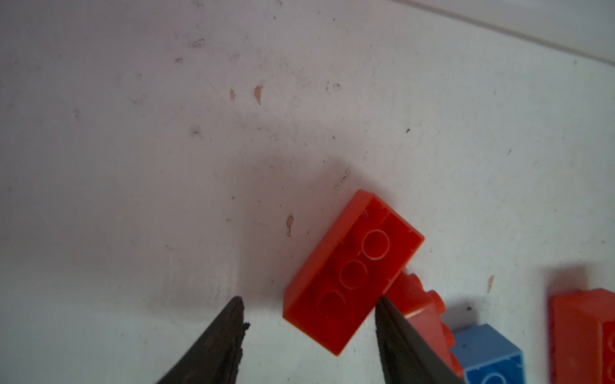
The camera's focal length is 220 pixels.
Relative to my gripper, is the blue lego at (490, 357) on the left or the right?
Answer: Right, I think.
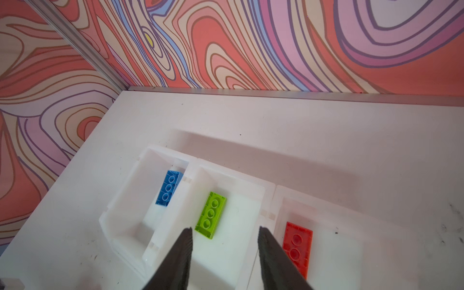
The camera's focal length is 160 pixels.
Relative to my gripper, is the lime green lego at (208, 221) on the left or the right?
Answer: Left, I think.
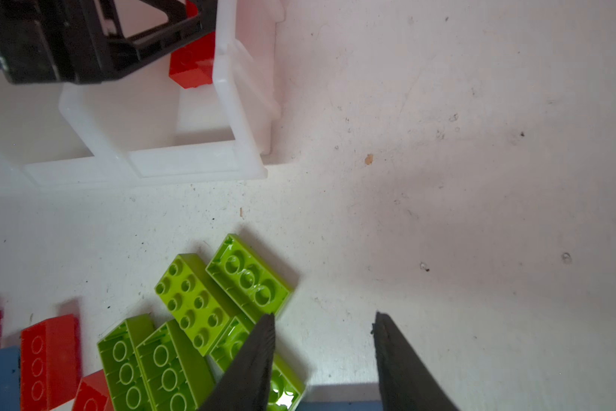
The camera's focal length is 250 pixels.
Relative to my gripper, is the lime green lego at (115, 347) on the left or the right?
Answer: Left, I think.
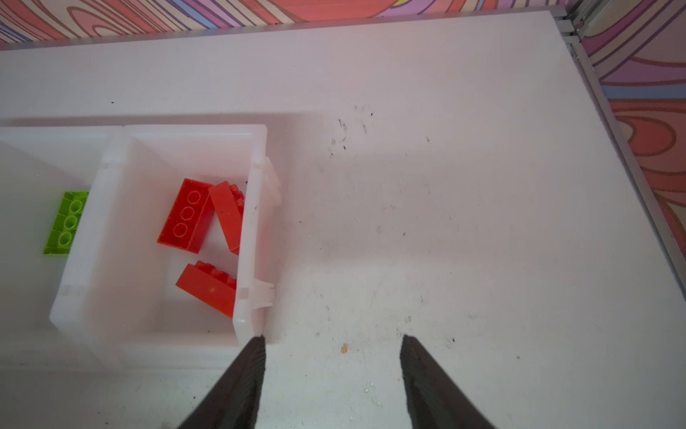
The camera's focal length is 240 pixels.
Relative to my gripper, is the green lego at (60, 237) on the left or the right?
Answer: Left, I think.
